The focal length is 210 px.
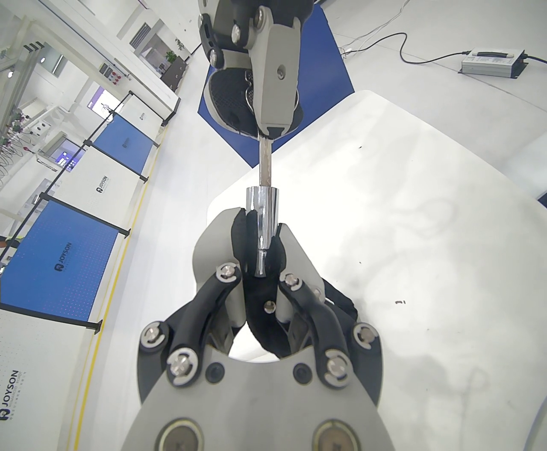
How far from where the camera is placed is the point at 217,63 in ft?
0.413

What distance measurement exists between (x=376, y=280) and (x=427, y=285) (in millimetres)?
62

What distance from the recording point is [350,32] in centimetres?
194.9

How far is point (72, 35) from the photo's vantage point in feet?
11.772

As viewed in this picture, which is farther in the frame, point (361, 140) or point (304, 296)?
point (361, 140)

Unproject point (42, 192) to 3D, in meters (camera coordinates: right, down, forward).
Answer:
(-3.085, -0.518, 2.667)

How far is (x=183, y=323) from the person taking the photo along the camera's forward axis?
0.229ft

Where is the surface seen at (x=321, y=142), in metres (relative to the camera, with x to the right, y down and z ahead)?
(0.154, -0.224, 0.526)

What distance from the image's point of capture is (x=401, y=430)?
205mm

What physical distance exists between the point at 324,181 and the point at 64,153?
6.178m

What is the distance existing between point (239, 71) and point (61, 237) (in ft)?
11.347

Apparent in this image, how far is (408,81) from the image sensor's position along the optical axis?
1.210 m

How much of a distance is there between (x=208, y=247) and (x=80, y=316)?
3206 millimetres

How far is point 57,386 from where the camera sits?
1.908 m

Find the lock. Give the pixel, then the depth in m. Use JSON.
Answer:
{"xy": [260, 212], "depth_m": 0.113}

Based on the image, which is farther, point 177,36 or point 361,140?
point 177,36

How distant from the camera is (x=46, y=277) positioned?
7.097 ft

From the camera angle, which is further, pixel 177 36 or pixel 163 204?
pixel 177 36
